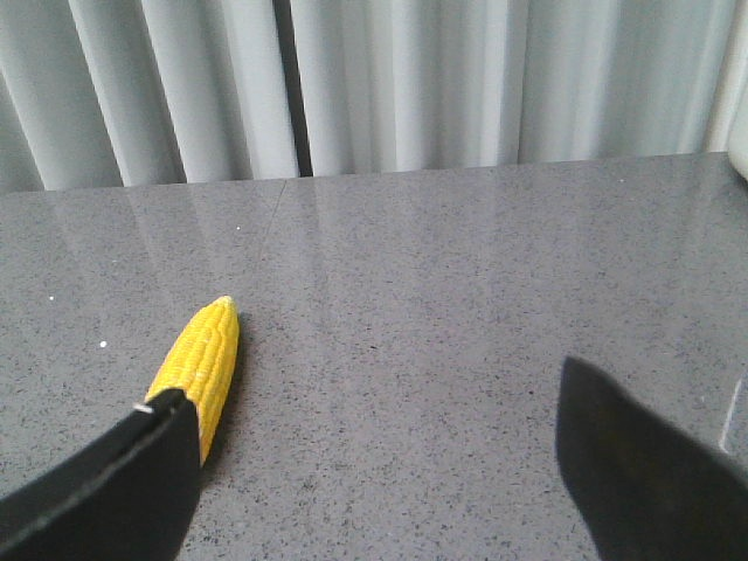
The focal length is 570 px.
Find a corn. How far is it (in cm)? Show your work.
Location: (199, 365)
Edge pixels: (164, 363), (229, 383)
Size in the image = sqrt((229 - 164)^2 + (383 - 363)^2) = 68 px
True size ≈ 4.6 cm
Depth = focal length * true size / size in the image = 570 * 4.6 / 68 = 38.6 cm
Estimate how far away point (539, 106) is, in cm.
74.6
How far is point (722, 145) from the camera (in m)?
0.744
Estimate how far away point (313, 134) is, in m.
0.761
